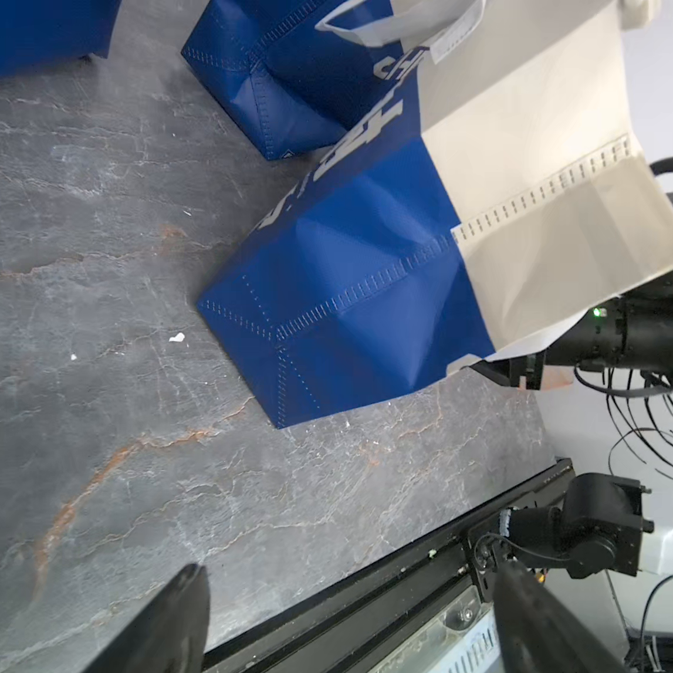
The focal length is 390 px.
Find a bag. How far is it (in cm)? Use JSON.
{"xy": [484, 211], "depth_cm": 18.7}
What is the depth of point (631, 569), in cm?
38.6
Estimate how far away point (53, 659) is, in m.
0.189
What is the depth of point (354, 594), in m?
0.318
